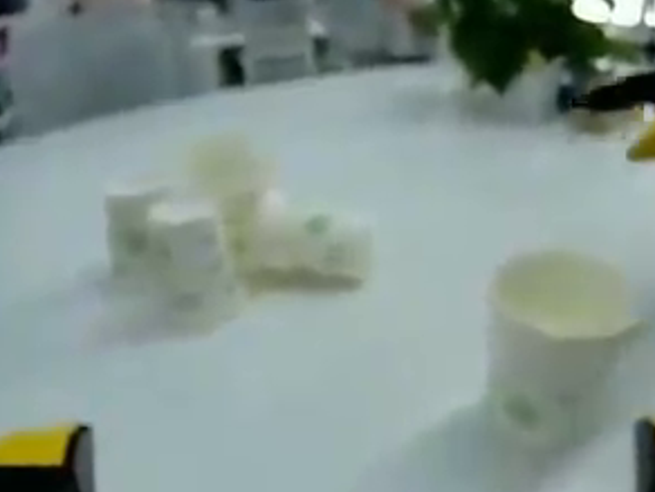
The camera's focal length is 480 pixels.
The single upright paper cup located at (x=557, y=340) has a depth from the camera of 181 mm.
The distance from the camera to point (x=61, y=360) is 306 mm.
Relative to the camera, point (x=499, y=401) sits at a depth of 226 mm.
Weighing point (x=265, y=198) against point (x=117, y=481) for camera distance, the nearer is point (x=117, y=481).
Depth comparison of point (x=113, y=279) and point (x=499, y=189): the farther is point (x=499, y=189).
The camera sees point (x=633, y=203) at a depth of 483 mm.
